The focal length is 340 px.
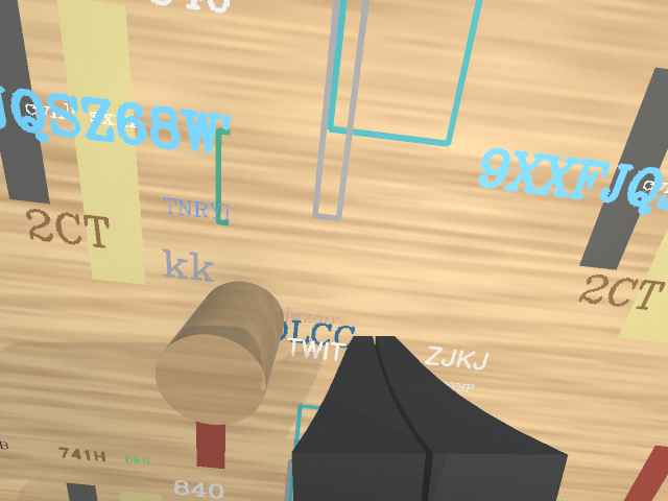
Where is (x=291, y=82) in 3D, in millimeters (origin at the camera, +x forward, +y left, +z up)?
(98, 12, 48)

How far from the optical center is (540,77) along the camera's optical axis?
0.10 meters

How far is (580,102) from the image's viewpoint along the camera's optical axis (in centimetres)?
9.9

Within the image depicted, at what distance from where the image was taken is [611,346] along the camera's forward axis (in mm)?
125

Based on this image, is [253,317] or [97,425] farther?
[97,425]

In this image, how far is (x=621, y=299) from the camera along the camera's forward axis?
0.12 m

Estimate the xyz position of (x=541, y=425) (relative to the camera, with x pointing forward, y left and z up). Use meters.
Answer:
(0.138, -0.083, -0.070)

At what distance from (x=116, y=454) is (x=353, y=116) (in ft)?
0.55

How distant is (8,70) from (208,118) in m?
0.06

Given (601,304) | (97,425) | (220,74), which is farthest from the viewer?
(97,425)

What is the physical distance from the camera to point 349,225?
0.366 ft

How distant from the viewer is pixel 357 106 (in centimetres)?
10.0

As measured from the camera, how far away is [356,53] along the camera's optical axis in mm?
95

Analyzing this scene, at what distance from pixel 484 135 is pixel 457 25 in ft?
0.10

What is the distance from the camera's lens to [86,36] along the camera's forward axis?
95 mm

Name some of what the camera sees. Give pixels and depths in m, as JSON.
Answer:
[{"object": "cylinder", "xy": [222, 355], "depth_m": 0.090}]

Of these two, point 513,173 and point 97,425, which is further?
point 97,425

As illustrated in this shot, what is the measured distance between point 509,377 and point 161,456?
0.481 ft
